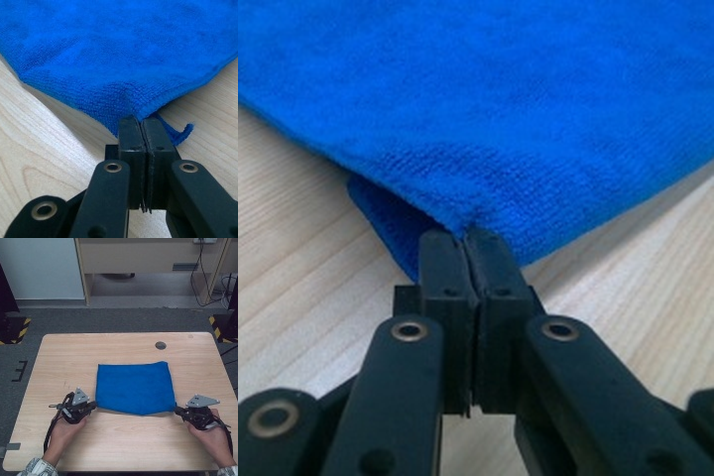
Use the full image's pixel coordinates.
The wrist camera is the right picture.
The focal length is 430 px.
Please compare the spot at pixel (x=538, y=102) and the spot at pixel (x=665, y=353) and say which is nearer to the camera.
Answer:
The spot at pixel (x=665, y=353)
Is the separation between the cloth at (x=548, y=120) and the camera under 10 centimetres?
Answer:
No
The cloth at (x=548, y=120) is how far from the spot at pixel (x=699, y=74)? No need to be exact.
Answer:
7 centimetres
